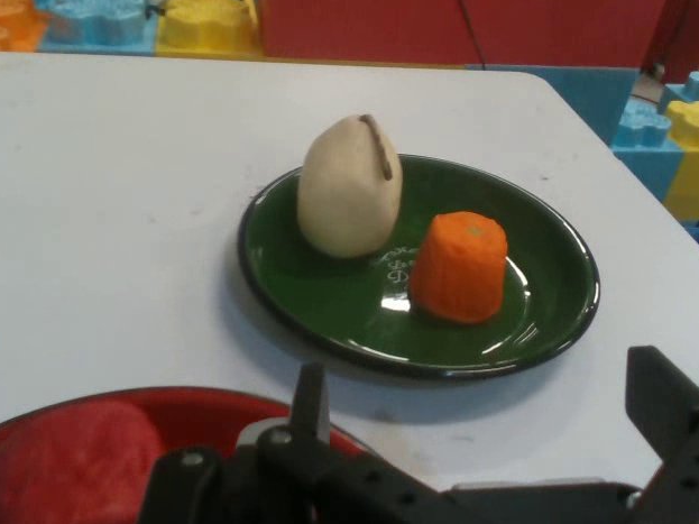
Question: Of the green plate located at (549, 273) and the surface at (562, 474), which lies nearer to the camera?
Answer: The surface at (562, 474)

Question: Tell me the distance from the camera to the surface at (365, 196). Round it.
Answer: ~41 centimeters

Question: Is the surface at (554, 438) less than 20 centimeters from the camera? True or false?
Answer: False

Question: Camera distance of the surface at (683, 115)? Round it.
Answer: ~126 centimeters

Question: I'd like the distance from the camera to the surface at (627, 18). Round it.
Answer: ~103 centimeters

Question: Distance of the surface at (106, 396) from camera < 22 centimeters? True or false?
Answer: False

